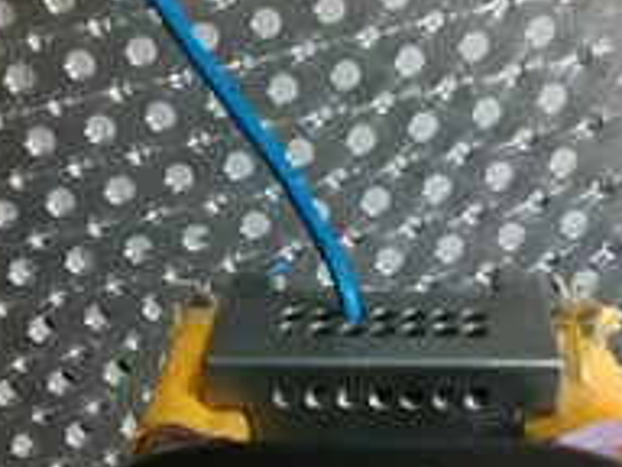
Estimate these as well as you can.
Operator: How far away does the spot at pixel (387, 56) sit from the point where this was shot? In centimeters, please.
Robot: Approx. 30.0 cm
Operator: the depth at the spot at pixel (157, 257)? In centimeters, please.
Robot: Approx. 32.5 cm
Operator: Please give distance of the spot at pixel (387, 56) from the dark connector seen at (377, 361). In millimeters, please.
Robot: Approx. 198 mm
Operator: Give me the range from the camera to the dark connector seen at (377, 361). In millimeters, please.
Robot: Approx. 115 mm
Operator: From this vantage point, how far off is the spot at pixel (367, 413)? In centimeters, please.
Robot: Approx. 11.7 cm
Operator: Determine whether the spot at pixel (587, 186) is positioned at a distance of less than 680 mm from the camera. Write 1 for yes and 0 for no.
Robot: 1
